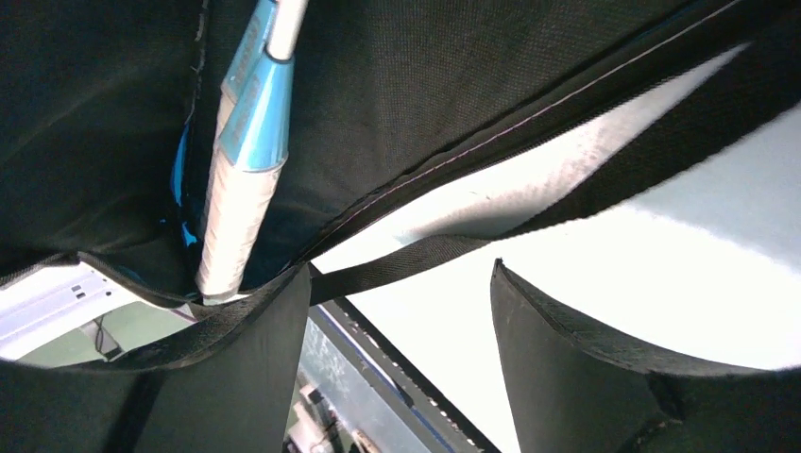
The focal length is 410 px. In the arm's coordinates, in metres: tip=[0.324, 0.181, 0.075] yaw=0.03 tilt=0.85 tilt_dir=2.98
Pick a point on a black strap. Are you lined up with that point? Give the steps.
Black strap: at (752, 90)
Going straight down, the gripper lands at: (506, 199)
Gap right in the image ~ 0.060 m
Gap up in the image ~ 0.072 m
Image right, in the arm's axes = (cos(yaw), sin(yaw)) = (cos(0.03), sin(0.03)) = (1.000, 0.030)
Image up, in the arm's axes = (-sin(yaw), cos(yaw)) = (-0.030, 1.000)
Move = gap right * image right + gap up * image up = 0.060 * (1.000, 0.030) + 0.072 * (-0.030, 1.000) = (0.058, 0.074) m
Target = tip + move = (0.324, 0.181) + (0.058, 0.074) = (0.382, 0.255) m
Distance to move = sqrt(0.058**2 + 0.074**2) = 0.094 m
Lined up (within 0.02 m)? 0.094 >= 0.02, so no
